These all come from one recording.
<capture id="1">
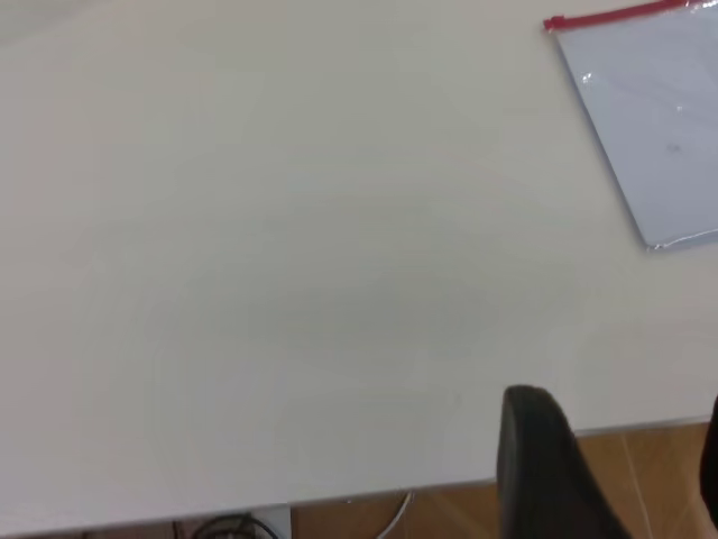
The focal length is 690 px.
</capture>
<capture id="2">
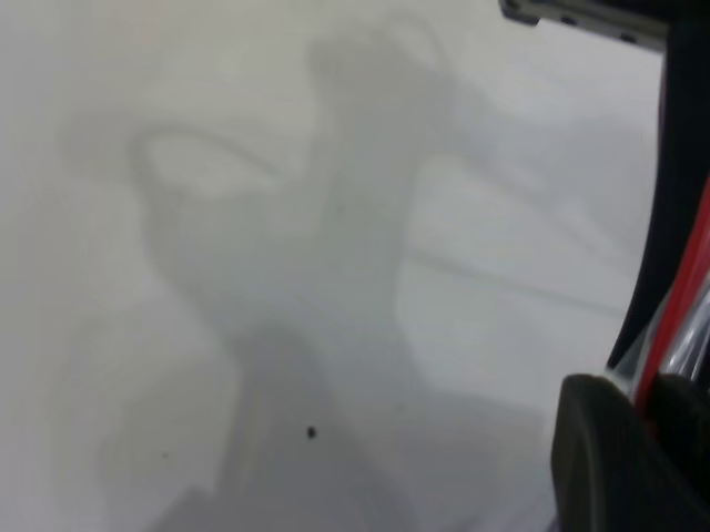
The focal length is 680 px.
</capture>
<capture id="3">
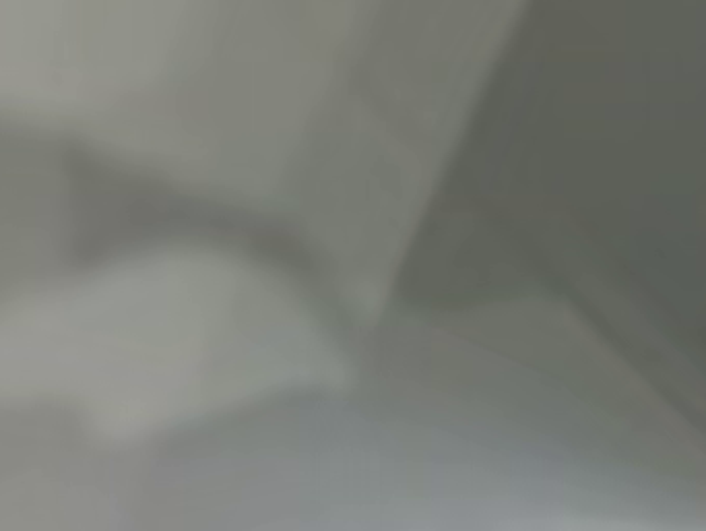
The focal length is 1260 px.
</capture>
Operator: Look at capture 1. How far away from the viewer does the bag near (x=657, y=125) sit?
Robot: 565 millimeters
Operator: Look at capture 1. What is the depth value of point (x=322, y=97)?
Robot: 594 millimeters
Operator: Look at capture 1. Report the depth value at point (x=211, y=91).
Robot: 601 millimeters
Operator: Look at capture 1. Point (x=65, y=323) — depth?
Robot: 512 millimeters
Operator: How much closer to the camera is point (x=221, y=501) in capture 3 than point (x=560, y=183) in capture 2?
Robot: 222 millimeters
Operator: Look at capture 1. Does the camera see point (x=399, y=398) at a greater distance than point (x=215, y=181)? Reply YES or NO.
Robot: NO
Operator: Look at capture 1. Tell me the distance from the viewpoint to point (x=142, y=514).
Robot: 451 millimeters
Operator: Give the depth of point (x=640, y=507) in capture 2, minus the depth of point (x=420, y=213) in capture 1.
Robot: -455 millimeters
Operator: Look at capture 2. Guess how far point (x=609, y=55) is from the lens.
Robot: 510 millimeters
